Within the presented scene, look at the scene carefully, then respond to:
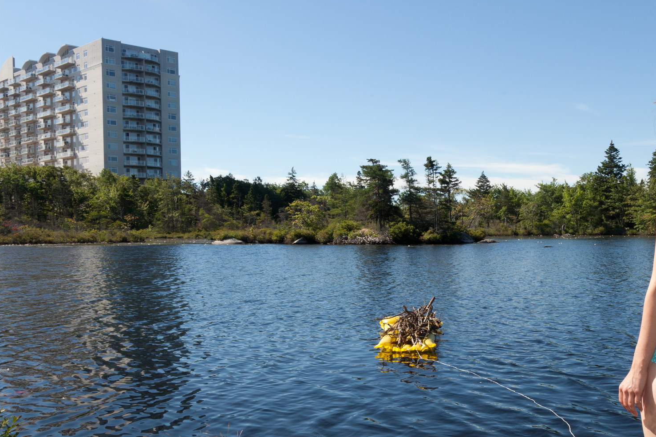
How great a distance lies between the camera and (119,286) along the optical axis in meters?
30.6

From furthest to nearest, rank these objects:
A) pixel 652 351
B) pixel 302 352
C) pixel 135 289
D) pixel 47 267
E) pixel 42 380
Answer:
pixel 47 267
pixel 135 289
pixel 302 352
pixel 42 380
pixel 652 351

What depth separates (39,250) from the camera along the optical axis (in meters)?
62.8

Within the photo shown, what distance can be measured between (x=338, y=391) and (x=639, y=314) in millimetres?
12777

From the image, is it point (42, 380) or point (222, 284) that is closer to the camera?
point (42, 380)

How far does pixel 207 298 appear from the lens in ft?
85.9

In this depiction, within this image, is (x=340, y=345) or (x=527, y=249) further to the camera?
(x=527, y=249)

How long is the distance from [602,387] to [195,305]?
57.3 ft

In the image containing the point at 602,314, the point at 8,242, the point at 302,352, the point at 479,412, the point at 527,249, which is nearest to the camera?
the point at 479,412

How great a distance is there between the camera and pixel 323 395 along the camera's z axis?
36.1ft

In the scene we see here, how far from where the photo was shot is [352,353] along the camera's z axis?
14.7m

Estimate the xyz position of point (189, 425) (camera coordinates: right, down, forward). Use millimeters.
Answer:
(-2244, 3453, 9581)

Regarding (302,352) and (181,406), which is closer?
(181,406)

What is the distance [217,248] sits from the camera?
225 feet

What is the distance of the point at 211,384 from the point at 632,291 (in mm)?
20829

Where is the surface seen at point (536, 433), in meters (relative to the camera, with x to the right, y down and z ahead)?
(3.23, 3.34, 8.16)

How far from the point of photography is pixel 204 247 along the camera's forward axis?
70.8 metres

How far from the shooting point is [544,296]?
79.8ft

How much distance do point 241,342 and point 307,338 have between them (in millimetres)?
1889

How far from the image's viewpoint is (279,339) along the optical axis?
661 inches

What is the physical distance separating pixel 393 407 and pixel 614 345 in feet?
24.5

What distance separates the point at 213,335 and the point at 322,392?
288 inches

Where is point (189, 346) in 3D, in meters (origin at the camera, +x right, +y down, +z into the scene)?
(-3.76, 3.60, 16.18)
